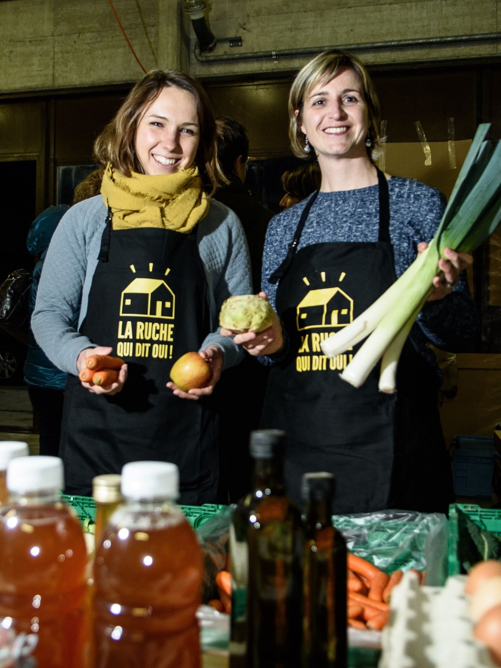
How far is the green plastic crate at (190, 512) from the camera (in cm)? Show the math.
Opposite edges: (61, 497), (223, 507)
Actual span ≈ 34.9 cm
Span in the image = sqrt((223 - 61)^2 + (507 - 497)^2) = 162 px
Focal length ≈ 660 px
Depth = focal length * actual span / span in the image = 660 * 34.9 / 162 = 142.2 cm
